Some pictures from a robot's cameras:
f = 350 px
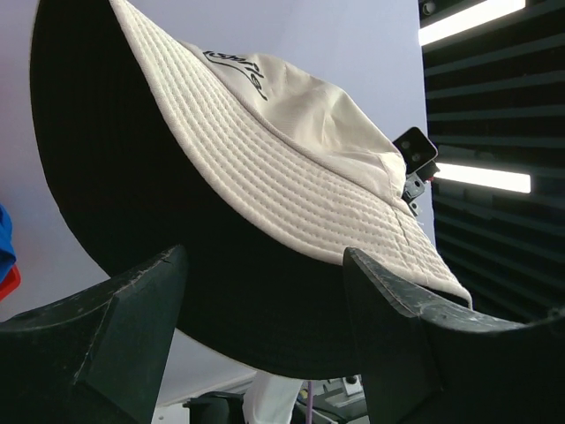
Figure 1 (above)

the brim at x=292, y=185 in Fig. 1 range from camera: 164 mm.
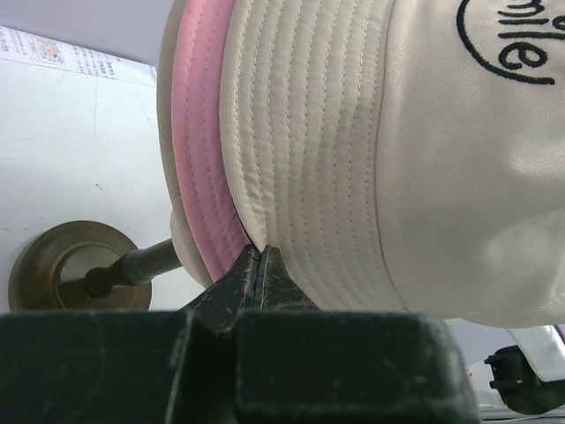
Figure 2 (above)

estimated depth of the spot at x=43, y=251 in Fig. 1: 639 mm.
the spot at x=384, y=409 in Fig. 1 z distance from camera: 93 mm.
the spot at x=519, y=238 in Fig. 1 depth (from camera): 2006 mm.
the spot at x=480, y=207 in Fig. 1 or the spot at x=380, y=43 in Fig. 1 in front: The spot at x=380, y=43 in Fig. 1.
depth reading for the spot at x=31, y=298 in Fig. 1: 652 mm.
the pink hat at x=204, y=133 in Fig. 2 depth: 149 mm.
